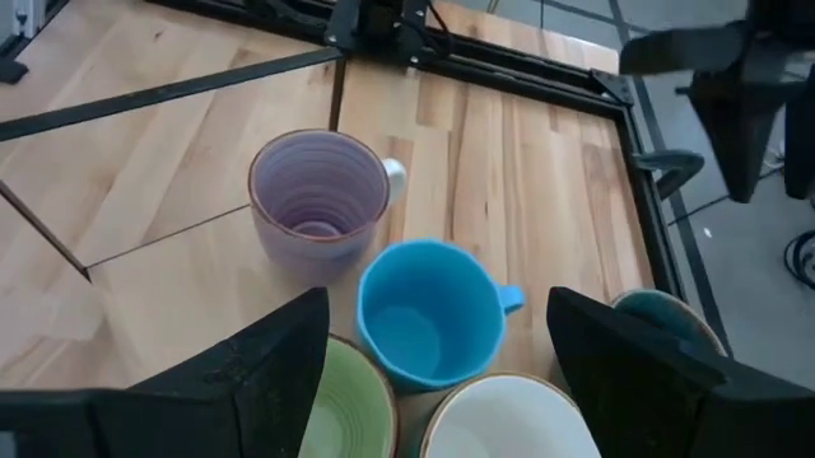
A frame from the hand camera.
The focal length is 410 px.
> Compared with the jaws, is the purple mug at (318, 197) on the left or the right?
Left.
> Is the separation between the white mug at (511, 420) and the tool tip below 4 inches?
Nope.
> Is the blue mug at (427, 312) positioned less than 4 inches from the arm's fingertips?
Nope.
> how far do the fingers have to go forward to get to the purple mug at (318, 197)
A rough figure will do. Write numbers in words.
Nine inches.
